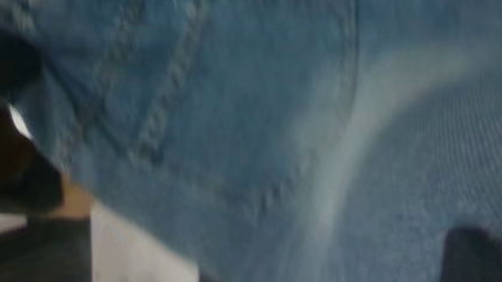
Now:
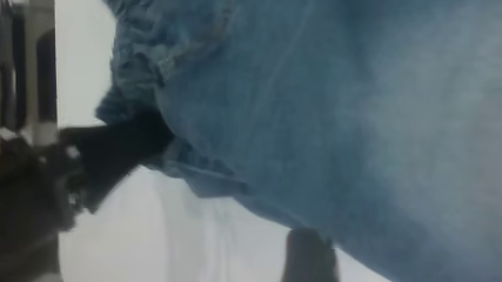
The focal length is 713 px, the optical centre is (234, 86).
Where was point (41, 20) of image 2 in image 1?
out of view
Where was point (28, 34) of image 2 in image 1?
out of view
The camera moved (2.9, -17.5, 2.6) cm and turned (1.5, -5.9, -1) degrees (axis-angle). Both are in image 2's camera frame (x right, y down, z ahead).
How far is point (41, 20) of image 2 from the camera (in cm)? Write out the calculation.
In image 1: out of view, so can't triangulate
Depth by eye ≈ 154.7 cm
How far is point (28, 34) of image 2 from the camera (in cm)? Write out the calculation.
In image 1: out of view, so can't triangulate
Depth by eye ≈ 157.1 cm
